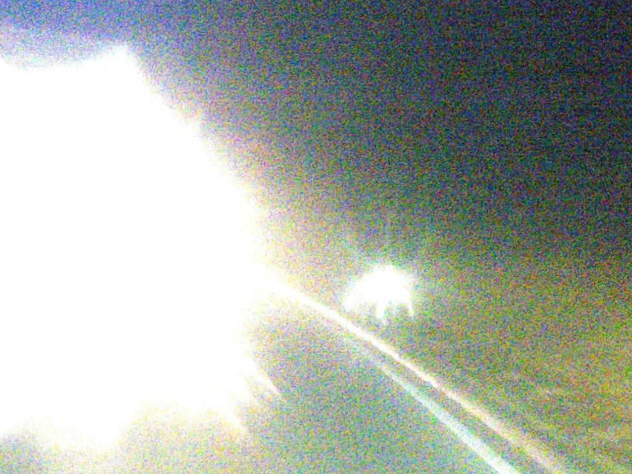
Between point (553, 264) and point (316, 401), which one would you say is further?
point (553, 264)

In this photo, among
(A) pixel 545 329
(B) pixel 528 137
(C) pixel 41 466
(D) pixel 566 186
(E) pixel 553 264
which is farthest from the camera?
(B) pixel 528 137

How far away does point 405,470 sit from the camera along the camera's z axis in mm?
14141

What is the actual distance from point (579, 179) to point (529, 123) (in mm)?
5424

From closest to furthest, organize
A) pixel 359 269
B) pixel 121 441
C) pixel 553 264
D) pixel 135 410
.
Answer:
pixel 121 441
pixel 135 410
pixel 553 264
pixel 359 269

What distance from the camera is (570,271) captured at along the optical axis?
3280 cm

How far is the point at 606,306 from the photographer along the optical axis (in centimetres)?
2704

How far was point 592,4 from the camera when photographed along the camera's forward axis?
41.4 meters

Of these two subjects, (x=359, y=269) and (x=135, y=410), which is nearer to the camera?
(x=135, y=410)

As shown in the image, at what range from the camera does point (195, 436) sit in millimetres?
16155

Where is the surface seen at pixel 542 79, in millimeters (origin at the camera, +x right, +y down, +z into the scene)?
(5114, -3516, 50499)

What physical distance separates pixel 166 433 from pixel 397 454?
2.00m

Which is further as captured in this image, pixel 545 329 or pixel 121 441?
pixel 545 329

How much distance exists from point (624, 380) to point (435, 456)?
5.29 meters

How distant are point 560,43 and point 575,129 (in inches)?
75.1

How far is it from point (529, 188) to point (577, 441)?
115ft

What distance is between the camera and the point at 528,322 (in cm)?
3008

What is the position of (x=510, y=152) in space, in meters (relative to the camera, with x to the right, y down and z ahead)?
(4.87, -2.11, 56.17)

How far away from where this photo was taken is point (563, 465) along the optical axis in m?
14.6

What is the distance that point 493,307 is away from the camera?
114 feet

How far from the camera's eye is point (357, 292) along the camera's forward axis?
39.4 meters

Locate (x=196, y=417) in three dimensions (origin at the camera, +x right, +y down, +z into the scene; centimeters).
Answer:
(-95, 142, 1777)

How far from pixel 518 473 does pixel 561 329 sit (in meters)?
13.3
